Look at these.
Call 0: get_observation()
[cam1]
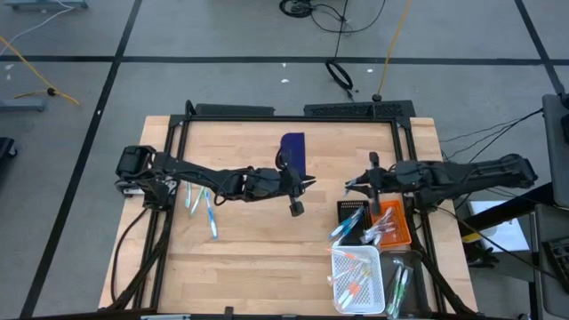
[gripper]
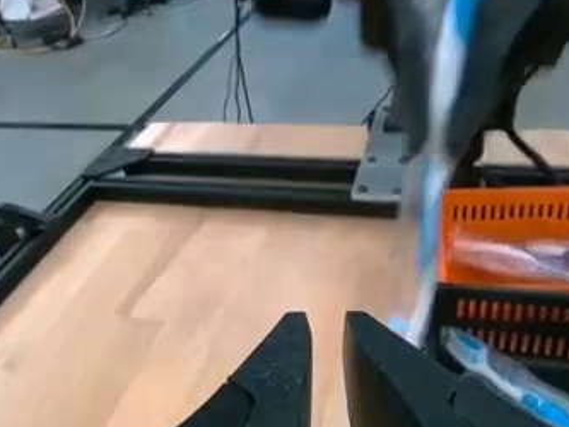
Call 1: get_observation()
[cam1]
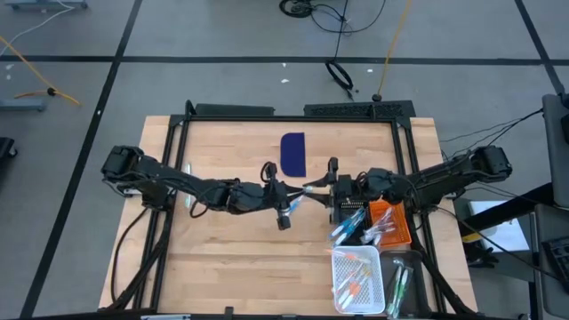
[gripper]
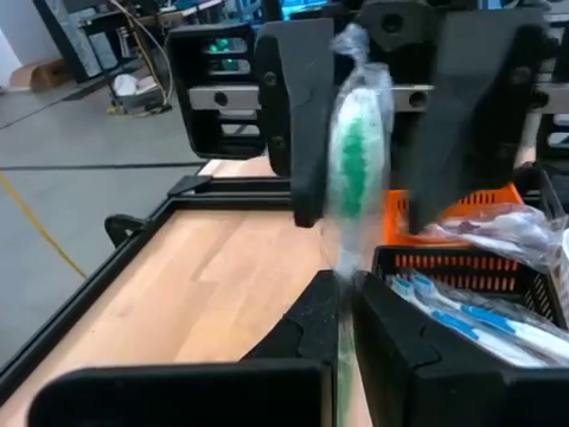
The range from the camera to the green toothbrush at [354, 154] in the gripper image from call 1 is 9.0 cm.
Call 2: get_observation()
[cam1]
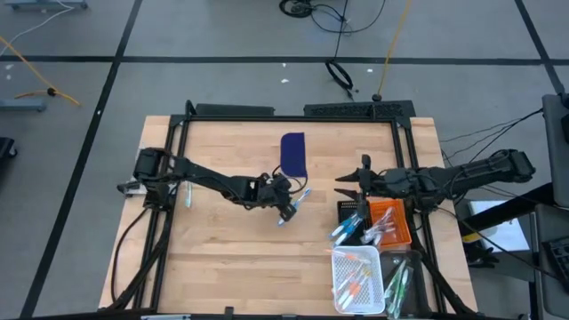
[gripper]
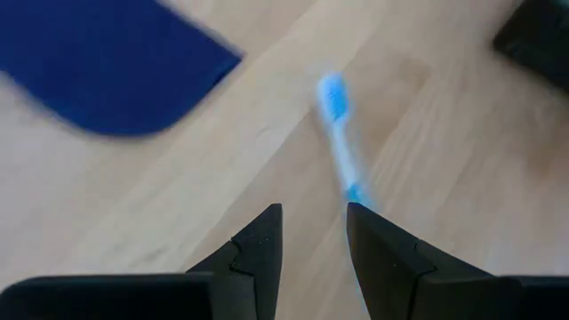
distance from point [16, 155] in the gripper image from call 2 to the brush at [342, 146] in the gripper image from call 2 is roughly 17.3 cm
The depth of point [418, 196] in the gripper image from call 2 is 16.4 cm.
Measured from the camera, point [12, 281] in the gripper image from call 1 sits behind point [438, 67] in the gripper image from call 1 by 200.6 cm.
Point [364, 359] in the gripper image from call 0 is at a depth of 8.5 cm.
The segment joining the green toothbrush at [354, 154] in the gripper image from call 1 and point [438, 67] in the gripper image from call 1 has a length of 4.3 cm.
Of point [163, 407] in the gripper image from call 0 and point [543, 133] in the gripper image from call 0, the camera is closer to point [163, 407] in the gripper image from call 0.
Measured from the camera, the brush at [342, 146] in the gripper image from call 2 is 16.9 cm away.
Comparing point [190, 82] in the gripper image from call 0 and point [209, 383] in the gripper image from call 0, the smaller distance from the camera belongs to point [209, 383] in the gripper image from call 0.
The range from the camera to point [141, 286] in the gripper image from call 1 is 50.6 cm.
